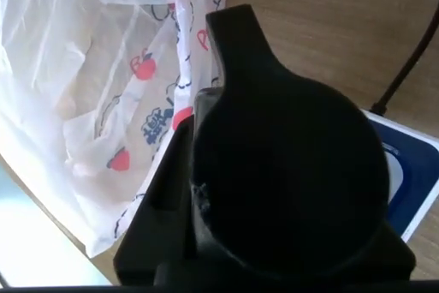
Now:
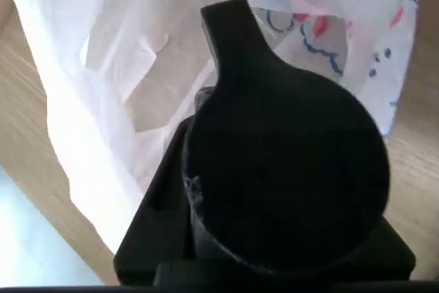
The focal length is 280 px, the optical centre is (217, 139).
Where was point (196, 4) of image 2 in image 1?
[103, 9]
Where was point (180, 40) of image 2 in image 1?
[97, 41]
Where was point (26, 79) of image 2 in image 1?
hidden
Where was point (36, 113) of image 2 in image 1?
hidden
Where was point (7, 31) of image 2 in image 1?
out of view
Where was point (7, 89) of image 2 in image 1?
out of view
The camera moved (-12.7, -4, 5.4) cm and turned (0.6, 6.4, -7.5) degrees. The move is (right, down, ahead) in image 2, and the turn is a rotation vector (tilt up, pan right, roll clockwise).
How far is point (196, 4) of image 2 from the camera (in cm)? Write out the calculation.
Match in image 1: (103, 9)
Lens distortion: small
Without the rotation = (103, 9) rotated by (-0.6, -6.4, 7.5) degrees = (85, -10)
Parallax in x = 85 - 196 = -111 px
Pixels from centre = 85 - 217 = -132 px
Depth = (focal length * move right - pixels from centre * move ahead) / parallax = (280 * (-12.7) - (-132) * 5.4) / (-111) = (-3556 - (-712.8)) / (-111) = -2843.2 / (-111) = 25.6 cm
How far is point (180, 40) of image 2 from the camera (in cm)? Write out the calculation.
Match in image 1: (97, 41)
Lens distortion: small
Without the rotation = (97, 41) rotated by (-0.6, -6.4, 7.5) degrees = (73, 21)
Parallax in x = 73 - 180 = -107 px
Pixels from centre = 73 - 217 = -144 px
Depth = (focal length * move right - pixels from centre * move ahead) / parallax = (280 * (-12.7) - (-144) * 5.4) / (-107) = (-3556 - (-777.6)) / (-107) = -2778.4 / (-107) = 26.0 cm
